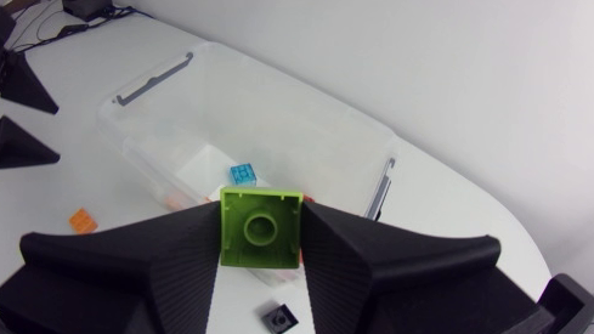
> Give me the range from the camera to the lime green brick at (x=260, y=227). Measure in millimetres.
Roughly 104 millimetres from the viewpoint.
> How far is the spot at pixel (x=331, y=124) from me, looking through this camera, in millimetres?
About 312 millimetres from the camera.
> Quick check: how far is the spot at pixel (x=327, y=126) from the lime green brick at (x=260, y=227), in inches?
Approximately 9.0 inches.
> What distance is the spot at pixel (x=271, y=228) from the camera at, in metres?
That's 0.104 metres.
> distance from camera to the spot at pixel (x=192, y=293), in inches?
Roughly 2.5 inches.
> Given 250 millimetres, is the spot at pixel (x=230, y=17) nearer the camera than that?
no
